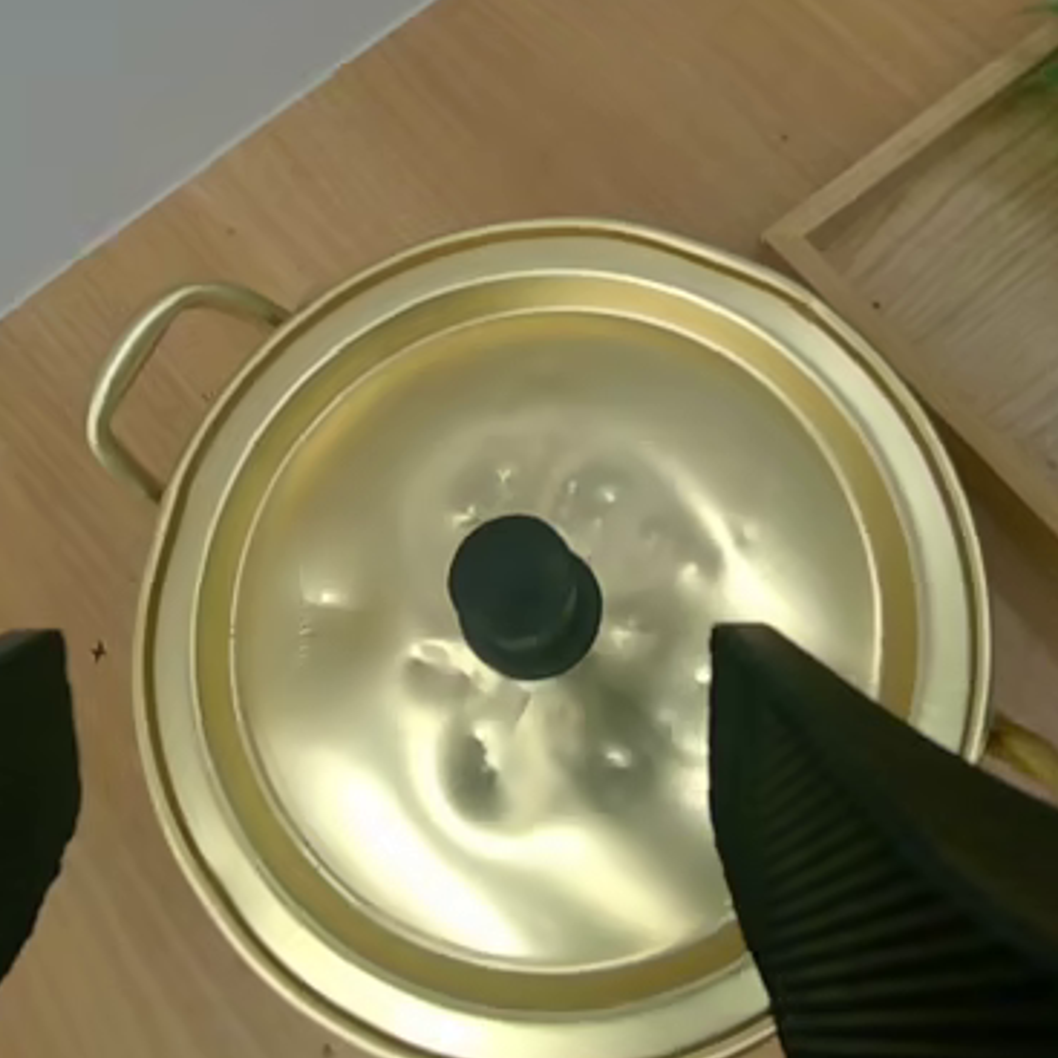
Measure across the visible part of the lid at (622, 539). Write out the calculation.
Physical size ~ 17.2 cm
Opposite edges: (287, 994), (804, 294)
Apparent size = sqrt((804 - 287)**2 + (994 - 294)**2) = 870 px
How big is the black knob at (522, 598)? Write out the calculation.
Physical size ~ 3.1 cm
Opposite edges: (465, 541), (581, 658)
Apparent size = sqrt((581 - 465)**2 + (658 - 541)**2) = 165 px
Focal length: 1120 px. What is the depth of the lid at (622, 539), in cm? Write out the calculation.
Depth = focal length * physical size / apparent size = 1120 * 17.2 / 870 = 22.1 cm
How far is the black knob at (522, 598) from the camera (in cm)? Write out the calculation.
Depth = focal length * physical size / apparent size = 1120 * 3.1 / 165 = 21.0 cm
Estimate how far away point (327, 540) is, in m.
0.242
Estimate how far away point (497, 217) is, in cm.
34.4
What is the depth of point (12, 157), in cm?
32.0
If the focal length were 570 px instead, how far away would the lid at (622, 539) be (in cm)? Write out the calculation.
Depth = focal length * physical size / apparent size = 570 * 17.2 / 870 = 11.3 cm
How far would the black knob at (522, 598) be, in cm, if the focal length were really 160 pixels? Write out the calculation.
Depth = focal length * physical size / apparent size = 160 * 3.1 / 165 = 3.0 cm
